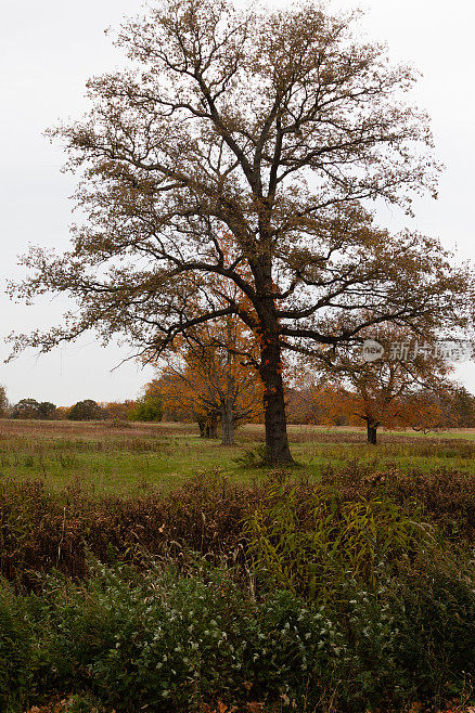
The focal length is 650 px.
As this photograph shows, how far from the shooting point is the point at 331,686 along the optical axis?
4846mm

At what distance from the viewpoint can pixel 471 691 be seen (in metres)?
5.00

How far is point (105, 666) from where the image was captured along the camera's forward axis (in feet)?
15.7

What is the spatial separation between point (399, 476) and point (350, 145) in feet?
39.0

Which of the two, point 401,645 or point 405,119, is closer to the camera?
point 401,645

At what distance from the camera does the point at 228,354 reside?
28100 mm

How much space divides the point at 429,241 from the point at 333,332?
11.6ft

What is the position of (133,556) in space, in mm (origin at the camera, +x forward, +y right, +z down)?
(7035, -1116, 2155)

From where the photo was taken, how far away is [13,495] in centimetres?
899

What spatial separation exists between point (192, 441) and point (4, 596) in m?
26.5

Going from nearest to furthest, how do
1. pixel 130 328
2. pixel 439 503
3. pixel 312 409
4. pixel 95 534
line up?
pixel 95 534
pixel 439 503
pixel 130 328
pixel 312 409

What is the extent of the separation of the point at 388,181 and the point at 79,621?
1603cm

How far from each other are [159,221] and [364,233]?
5208 mm

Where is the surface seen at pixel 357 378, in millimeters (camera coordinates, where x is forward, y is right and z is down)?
(16942, 3131, 578)

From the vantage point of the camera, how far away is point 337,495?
847 cm

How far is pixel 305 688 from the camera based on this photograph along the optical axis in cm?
499

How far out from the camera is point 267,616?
17.2 feet

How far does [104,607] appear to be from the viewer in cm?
512

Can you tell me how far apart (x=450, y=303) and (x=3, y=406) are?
47674 millimetres

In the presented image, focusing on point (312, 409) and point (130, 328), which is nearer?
point (130, 328)

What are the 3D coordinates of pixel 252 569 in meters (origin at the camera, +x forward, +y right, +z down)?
(6.52, 0.15, 2.13)

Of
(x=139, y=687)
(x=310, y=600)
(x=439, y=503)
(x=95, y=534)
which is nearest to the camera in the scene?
(x=139, y=687)

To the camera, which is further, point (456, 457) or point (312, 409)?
point (312, 409)
